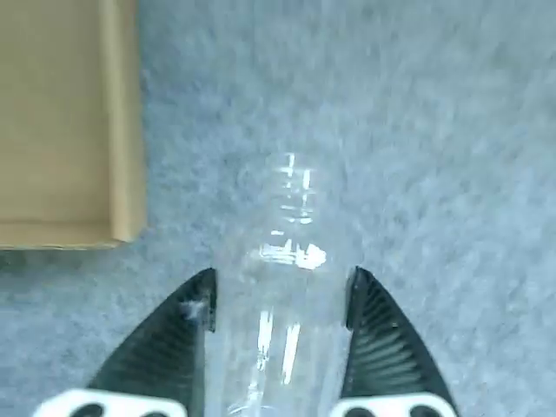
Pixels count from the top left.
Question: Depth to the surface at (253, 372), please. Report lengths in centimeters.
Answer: 20.7

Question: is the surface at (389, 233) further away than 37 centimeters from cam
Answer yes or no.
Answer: no

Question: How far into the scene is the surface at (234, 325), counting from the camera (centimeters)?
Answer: 20.8

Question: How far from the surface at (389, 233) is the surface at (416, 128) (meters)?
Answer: 0.058

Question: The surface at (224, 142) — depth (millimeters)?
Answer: 199

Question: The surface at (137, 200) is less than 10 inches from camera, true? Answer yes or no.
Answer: yes

